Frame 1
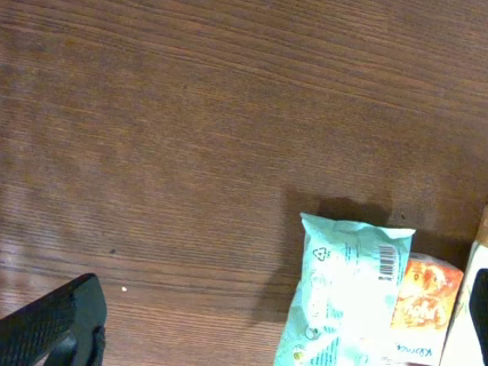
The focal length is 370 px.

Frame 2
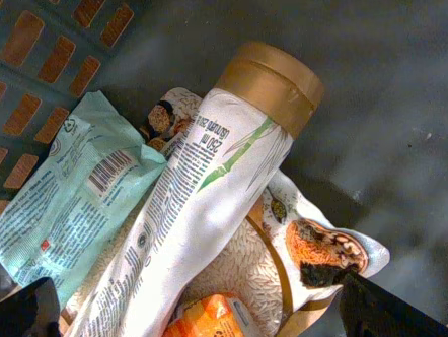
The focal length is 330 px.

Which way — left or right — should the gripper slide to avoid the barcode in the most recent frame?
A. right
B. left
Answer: A.
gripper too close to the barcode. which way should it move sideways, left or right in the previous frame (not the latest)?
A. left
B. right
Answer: A.
